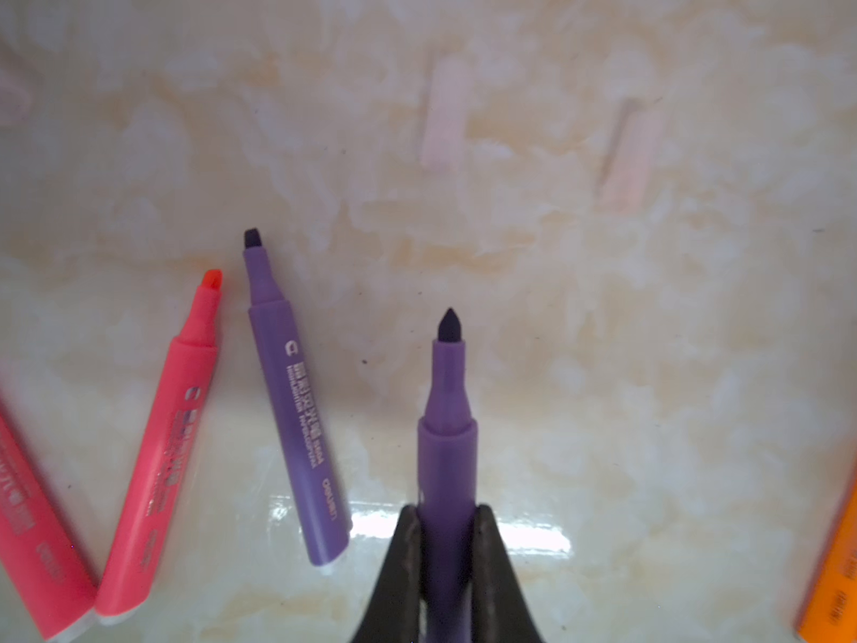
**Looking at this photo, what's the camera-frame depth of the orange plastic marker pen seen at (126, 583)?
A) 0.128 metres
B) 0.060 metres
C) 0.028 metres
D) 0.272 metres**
A)

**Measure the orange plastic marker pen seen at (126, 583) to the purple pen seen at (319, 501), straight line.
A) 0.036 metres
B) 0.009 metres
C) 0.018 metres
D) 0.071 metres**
D)

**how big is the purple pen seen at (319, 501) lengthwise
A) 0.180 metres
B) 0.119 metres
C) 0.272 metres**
B)

